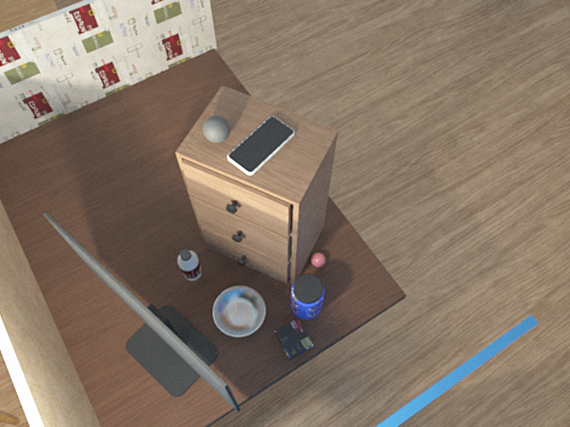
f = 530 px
Estimate the true distance between the ball at (216, 129) and the bowl at (239, 311). I need it in feet.
Answer: roughly 1.9 feet
Estimate the true distance between the box at (293, 339) and point (310, 303). I need it in feet.
Answer: roughly 0.4 feet
Estimate the true distance between the jar at (307, 296) and point (300, 349). I need it in feet.
Answer: roughly 0.5 feet
Estimate the true distance between point (195, 341) and point (192, 329). I need it in feet.
Answer: roughly 0.1 feet
Estimate the true distance between point (287, 161) and point (214, 92). I need it in feet.
Answer: roughly 2.7 feet
What's the camera's distance to the box at (293, 339)? I need it in feet.
Answer: Depth: 4.7 feet.
Please report the distance between the lens and point (195, 341). I need it in feet.
Answer: That's 4.8 feet.
